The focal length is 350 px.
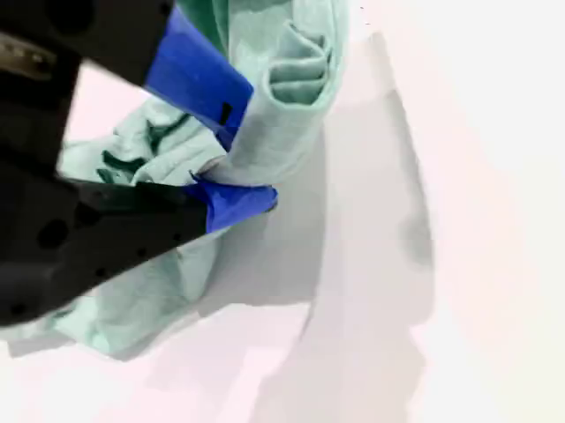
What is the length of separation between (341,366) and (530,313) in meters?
0.064

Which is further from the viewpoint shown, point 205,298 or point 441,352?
point 205,298

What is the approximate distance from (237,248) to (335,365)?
7.2 centimetres

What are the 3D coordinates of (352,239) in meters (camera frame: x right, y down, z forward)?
(0.027, 0.009, 0.141)

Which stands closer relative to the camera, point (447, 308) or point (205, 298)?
point (447, 308)

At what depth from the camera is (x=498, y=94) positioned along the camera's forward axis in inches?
5.06

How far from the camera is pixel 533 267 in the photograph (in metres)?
0.105

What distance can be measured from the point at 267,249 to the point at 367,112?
7.8 centimetres

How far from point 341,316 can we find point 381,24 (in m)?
0.142

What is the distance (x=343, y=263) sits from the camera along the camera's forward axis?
0.140m

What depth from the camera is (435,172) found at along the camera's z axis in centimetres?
13.2

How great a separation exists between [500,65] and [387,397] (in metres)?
0.129

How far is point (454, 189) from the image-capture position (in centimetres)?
12.6

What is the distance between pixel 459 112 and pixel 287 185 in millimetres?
79

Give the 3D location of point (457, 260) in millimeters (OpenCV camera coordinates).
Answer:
(58, 15, 117)

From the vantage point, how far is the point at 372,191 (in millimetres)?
143

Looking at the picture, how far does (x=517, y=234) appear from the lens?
4.35 inches

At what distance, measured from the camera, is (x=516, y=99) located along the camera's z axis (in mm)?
125

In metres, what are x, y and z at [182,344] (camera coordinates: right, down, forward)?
(-0.051, 0.063, 0.171)

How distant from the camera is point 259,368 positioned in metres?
0.146
